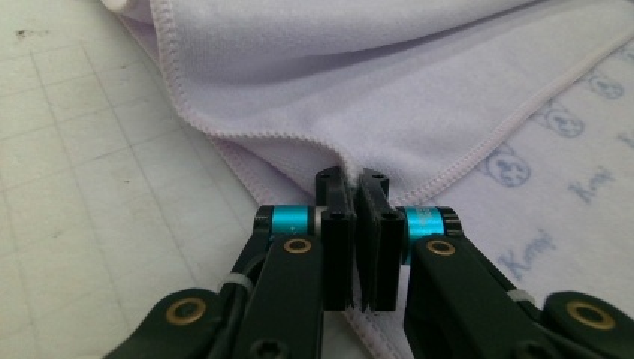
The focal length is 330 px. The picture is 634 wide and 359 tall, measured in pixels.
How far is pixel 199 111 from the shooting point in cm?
11.2

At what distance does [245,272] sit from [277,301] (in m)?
0.016

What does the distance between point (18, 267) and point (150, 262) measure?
36 millimetres

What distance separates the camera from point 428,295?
6.5cm

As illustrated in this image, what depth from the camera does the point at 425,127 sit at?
14.0 centimetres

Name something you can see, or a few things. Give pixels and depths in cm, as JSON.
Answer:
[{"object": "mat", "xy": [82, 163], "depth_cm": 11.5}, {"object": "towel", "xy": [314, 96], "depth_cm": 14.6}]

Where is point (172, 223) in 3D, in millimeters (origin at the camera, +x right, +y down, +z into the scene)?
(-48, 15, 107)

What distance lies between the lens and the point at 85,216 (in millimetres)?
105

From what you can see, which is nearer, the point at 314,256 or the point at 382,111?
the point at 314,256

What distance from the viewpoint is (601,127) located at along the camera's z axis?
6.70 inches

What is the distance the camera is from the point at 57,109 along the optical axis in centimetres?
12.8

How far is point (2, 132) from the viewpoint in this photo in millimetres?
119

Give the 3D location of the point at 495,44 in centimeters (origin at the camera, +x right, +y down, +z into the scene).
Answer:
(11.1, -8.4, 20.1)

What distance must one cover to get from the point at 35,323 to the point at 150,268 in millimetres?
30

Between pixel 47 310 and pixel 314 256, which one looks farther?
pixel 47 310

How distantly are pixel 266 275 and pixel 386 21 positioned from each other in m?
0.149

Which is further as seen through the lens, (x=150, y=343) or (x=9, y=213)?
(x=9, y=213)

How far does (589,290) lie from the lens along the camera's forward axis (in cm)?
9.7
